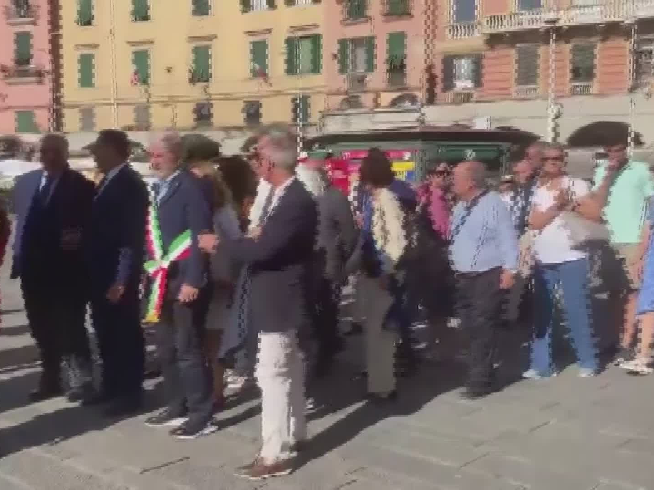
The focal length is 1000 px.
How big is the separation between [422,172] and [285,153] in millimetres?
1915

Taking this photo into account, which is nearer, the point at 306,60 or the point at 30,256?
the point at 306,60

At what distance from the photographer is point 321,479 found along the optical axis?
173 inches

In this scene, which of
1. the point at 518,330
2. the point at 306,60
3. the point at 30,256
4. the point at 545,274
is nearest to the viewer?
the point at 306,60

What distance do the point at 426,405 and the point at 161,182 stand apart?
1978 millimetres

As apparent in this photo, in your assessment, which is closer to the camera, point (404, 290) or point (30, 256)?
point (30, 256)

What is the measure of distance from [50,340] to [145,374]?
0.82 metres

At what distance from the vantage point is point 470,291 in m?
5.79

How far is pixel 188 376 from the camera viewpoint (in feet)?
16.1

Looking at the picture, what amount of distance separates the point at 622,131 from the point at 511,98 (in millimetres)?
468

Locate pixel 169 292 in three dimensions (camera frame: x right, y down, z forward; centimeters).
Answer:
(-78, 24, 494)

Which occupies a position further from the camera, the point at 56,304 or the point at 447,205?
the point at 447,205

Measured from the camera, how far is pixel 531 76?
4.09 m

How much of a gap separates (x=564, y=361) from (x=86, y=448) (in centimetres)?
343

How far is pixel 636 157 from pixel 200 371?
2282 millimetres

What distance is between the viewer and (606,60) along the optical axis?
3868 mm

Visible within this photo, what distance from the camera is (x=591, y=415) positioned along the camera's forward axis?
5.38 meters

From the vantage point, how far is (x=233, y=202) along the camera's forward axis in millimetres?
5319

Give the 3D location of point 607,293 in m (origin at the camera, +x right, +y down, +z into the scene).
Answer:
(2.08, 0.36, 7.44)

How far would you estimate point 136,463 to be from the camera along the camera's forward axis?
15.0ft

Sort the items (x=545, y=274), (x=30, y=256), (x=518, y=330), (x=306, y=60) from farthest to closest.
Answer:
(x=518, y=330) → (x=545, y=274) → (x=30, y=256) → (x=306, y=60)

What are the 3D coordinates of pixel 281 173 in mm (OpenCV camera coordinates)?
(-197, -307, 4333)

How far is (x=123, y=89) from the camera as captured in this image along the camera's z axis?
176 inches
